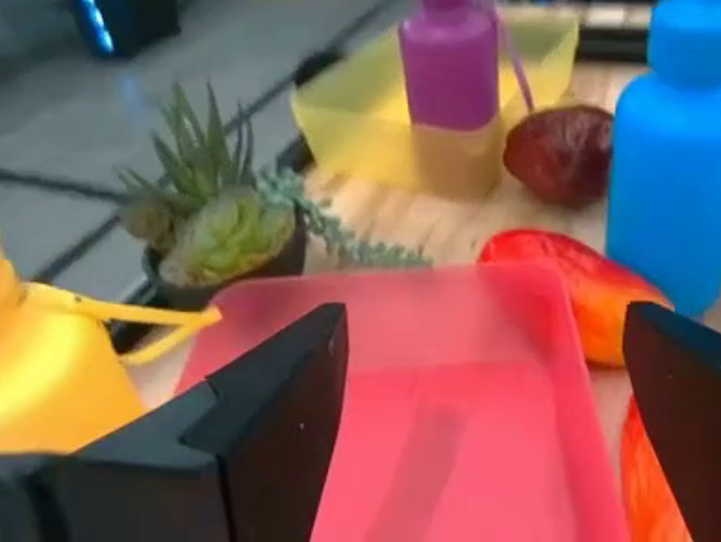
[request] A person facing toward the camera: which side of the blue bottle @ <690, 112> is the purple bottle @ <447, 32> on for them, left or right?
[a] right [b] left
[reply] [a]
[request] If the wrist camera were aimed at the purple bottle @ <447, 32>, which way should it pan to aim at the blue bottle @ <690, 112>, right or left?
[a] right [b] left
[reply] [a]
